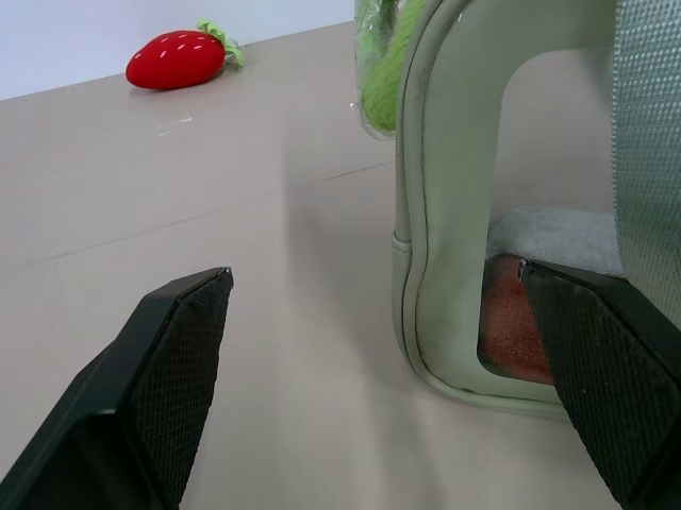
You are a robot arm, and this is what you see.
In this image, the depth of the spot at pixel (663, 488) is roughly 6.0 cm.
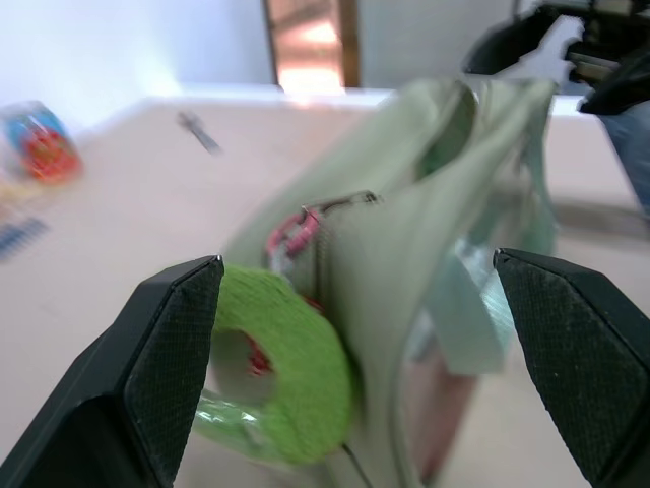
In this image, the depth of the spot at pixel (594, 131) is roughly 51.6 cm.
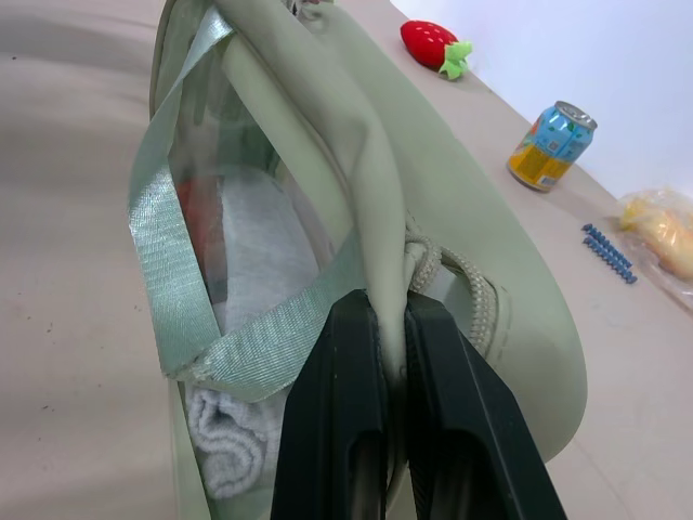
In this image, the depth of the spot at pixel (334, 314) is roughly 7.7 cm.
